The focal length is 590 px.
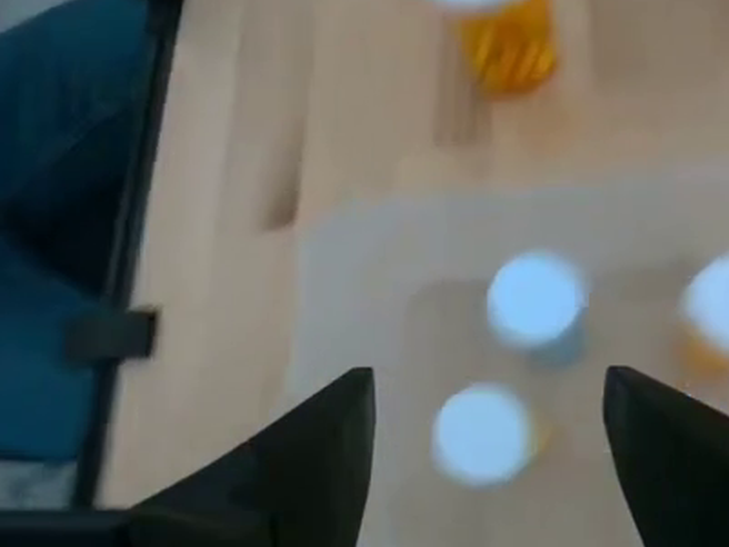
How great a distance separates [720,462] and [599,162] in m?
0.186

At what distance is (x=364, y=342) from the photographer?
25.0 cm

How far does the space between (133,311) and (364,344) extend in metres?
0.123

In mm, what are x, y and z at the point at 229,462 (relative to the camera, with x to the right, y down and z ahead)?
(-15, 22, 70)

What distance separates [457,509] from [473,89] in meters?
0.178

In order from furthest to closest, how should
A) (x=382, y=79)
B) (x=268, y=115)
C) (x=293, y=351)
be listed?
(x=268, y=115), (x=382, y=79), (x=293, y=351)

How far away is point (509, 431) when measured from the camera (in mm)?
166

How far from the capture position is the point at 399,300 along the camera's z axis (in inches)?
9.81

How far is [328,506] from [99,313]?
0.264 metres

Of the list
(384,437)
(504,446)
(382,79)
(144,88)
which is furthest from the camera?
(144,88)

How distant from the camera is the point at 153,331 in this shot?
299 millimetres

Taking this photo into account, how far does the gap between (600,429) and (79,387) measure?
31.2 centimetres

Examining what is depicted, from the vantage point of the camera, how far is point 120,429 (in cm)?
29.0

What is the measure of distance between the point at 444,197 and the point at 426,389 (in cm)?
8.2

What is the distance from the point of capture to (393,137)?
274 millimetres

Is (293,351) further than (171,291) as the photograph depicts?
No

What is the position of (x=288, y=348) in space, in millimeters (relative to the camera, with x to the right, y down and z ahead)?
(-33, 33, 265)

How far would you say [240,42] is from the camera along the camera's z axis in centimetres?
33.2

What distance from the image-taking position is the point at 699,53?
0.225m

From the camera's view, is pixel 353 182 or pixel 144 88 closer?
pixel 353 182

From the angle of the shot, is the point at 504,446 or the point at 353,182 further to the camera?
the point at 353,182

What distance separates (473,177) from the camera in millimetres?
251

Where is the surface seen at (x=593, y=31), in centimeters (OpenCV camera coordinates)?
(9.9, -10.5, 24.7)
